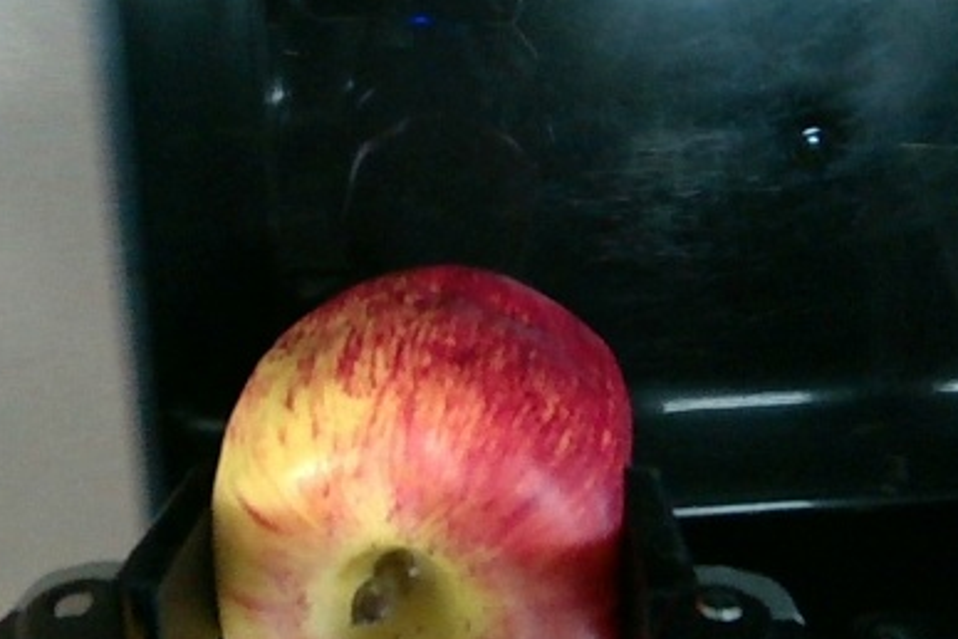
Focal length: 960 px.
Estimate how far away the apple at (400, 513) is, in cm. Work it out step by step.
Physical span ≈ 5.8 cm
Opposite edges: (213, 508), (621, 521)
Apparent span = √((621 − 213)² + (521 − 508)²) = 408 px
Distance from the camera = focal length × physical span / apparent span = 960 × 5.8 / 408 = 13.6 cm
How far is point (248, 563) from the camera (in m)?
0.132
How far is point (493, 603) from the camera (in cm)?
12.8
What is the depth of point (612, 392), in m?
0.151
